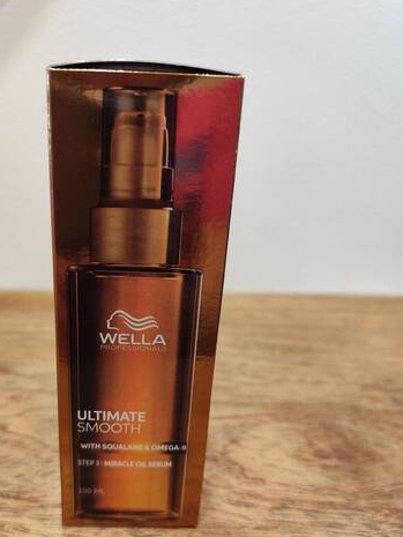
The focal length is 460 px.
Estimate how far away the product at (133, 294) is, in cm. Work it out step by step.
Endpoints: (144, 61), (144, 524)
Actual size ~ 17.9 cm
Size in the image = 524 - 61 = 463 px
Depth = focal length * actual size / size in the image = 460 * 17.9 / 463 = 17.8 cm
